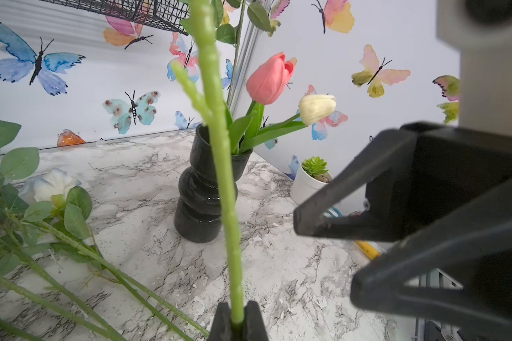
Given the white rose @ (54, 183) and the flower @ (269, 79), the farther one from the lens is the white rose.
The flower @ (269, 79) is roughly one inch across.
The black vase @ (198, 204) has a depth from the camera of fourteen inches.
